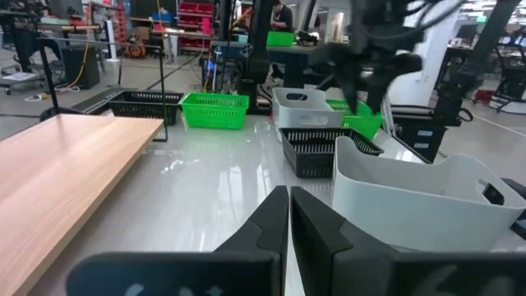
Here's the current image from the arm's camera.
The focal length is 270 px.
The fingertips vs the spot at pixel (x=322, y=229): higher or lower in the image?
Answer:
higher
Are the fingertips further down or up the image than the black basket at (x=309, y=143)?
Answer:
down
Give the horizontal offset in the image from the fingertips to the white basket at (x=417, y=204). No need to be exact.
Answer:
right by 15cm
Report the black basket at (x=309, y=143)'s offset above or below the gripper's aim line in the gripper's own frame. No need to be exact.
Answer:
down by 11cm
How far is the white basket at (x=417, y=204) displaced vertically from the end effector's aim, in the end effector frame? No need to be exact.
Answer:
down by 10cm
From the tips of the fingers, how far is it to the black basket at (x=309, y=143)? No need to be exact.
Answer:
around 42cm
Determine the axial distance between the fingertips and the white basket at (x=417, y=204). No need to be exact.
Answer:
around 15cm
